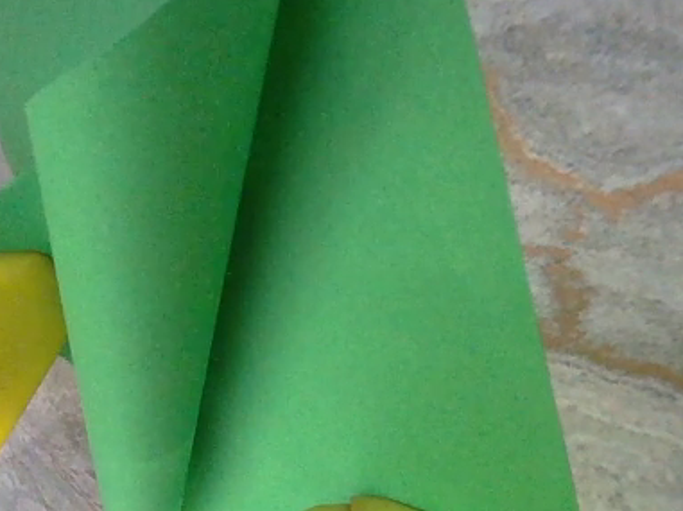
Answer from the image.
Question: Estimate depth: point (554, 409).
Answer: The camera is 0.066 m from point (554, 409).

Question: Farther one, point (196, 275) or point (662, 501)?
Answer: That would be point (196, 275).

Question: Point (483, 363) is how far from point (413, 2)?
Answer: The distance is about 0.035 m.

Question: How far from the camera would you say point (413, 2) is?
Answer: Roughly 0.062 m.

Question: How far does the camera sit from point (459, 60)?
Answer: Somewhere near 0.061 m.

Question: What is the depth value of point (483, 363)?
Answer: Approximately 0.069 m.

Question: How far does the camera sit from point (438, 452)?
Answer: About 0.077 m from the camera.

